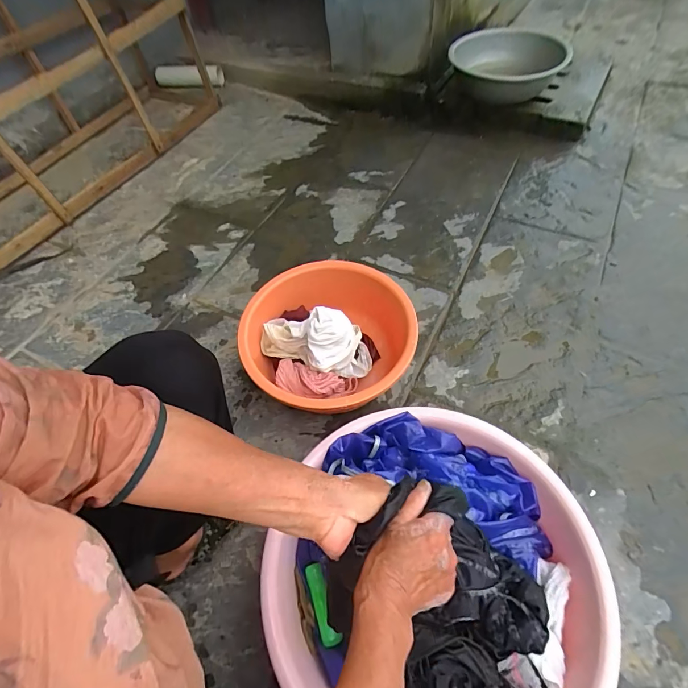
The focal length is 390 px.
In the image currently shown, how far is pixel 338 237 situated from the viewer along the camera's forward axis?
44.04 inches

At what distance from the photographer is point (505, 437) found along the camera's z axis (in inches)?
23.25

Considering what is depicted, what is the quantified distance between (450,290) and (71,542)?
0.888m

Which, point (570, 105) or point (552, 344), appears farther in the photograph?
point (570, 105)

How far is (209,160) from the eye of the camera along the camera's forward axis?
144.7 centimetres

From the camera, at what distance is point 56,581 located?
23.4cm

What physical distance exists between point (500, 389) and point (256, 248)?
2.515 ft

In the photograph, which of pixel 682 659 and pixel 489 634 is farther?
pixel 682 659

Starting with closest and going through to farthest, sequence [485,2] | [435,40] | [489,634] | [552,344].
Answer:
[489,634] → [552,344] → [435,40] → [485,2]

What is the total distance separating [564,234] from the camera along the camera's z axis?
3.466ft

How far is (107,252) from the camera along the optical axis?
47.45 inches

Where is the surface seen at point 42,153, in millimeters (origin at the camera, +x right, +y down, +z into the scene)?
(-1219, -770, 1569)

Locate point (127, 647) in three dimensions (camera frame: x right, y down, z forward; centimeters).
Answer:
(-14.2, 20.0, 25.5)

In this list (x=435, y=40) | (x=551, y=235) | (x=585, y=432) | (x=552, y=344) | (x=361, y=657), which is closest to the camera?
(x=361, y=657)

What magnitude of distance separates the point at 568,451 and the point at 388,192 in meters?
0.885

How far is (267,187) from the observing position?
134.4 cm

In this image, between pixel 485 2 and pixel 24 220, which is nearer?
pixel 24 220

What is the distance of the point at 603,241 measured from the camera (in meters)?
1.033

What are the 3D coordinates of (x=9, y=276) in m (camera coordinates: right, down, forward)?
(-0.985, -0.200, 1.141)

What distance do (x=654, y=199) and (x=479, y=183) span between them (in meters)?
0.489

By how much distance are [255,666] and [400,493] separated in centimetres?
44.7

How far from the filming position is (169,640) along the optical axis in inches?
14.36

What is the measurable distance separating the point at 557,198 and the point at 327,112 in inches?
42.37
